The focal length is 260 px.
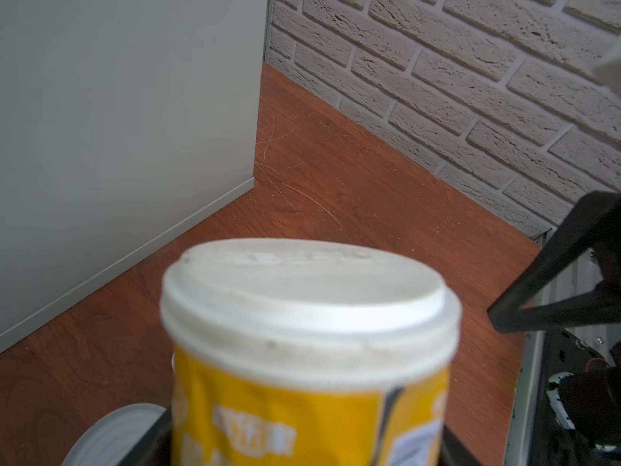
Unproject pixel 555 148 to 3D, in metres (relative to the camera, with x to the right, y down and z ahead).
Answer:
(0.396, -0.126, 0.452)

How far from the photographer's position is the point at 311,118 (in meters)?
0.537

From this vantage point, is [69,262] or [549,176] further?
[549,176]

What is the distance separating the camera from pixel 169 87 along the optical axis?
205 millimetres

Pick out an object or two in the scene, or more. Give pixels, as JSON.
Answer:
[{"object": "yellow white-lidded can", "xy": [306, 322]}]

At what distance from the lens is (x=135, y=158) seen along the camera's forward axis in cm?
21.4

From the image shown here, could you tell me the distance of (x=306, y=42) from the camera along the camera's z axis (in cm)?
59.8

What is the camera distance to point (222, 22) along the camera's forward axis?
211 mm

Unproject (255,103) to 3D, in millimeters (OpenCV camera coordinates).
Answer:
(-62, -134, 294)

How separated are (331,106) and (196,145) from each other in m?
0.397

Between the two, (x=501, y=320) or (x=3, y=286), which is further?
(x=3, y=286)

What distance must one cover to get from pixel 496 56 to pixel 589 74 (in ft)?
0.378

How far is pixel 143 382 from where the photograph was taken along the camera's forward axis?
22.6 centimetres

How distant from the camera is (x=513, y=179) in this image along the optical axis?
1.668ft

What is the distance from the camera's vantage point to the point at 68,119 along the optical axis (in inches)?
6.38

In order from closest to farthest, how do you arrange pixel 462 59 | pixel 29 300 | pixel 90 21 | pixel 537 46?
pixel 90 21 → pixel 29 300 → pixel 537 46 → pixel 462 59

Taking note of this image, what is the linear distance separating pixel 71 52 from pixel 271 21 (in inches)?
23.45

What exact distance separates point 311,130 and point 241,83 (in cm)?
26.5
